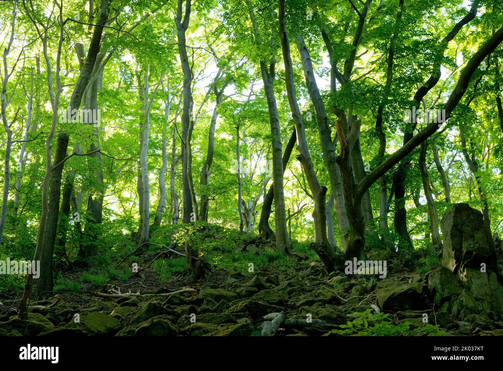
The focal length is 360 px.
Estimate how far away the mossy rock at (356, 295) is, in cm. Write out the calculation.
Edges: (360, 285), (351, 304)
Actual span ≈ 35.4 cm
Span in pixels = √((360 - 351)² + (304 - 285)²) = 21 px
Distance from the camera = focal length · actual span / span in pixels = 360 · 35.4 / 21 = 606.9 cm
